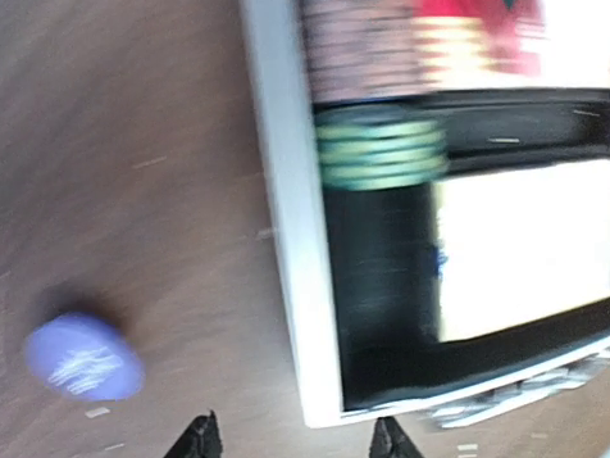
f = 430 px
Q: Point to a purple chip. Answer "unknown" if you can't see it.
A: (83,358)
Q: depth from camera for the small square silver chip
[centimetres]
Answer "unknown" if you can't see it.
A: unknown
Q: At what distance from the camera does the cream card box appear (centimetres)? Answer "unknown" if you can't see it.
A: 15.7
Q: Where in the image can you see the silver-rimmed briefcase? Answer "unknown" if you can't see it.
A: (282,214)
